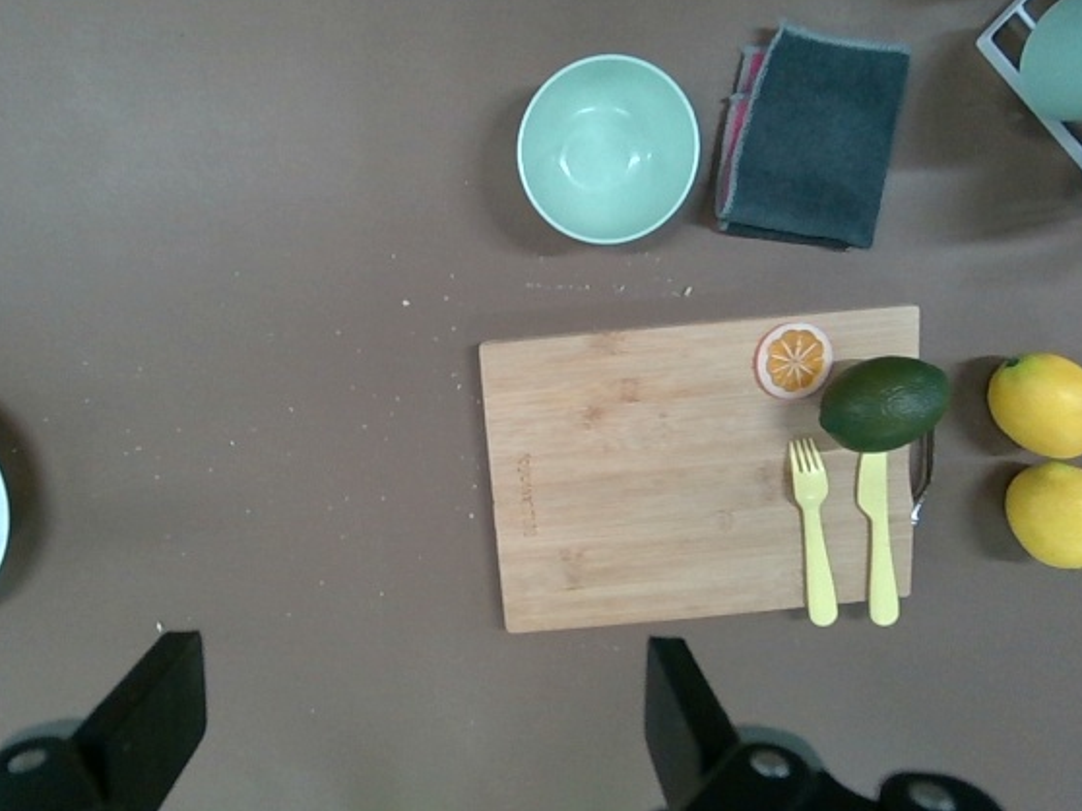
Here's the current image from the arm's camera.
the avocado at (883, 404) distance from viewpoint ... 50.6 centimeters
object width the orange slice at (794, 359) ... 5.8 centimeters
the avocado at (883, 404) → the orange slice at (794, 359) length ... 7.1 centimeters
